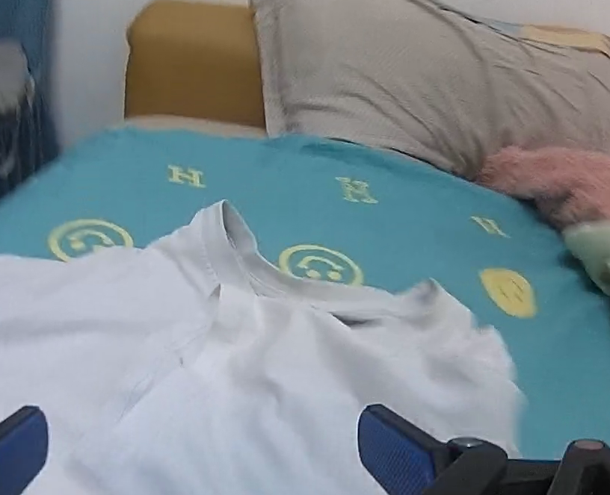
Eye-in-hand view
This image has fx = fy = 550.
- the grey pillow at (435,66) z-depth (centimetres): 79.9
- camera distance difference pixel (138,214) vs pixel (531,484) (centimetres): 43.5
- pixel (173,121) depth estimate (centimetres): 81.8
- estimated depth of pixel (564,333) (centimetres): 49.6
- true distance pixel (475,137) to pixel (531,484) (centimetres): 78.7
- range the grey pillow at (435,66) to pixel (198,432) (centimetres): 69.8
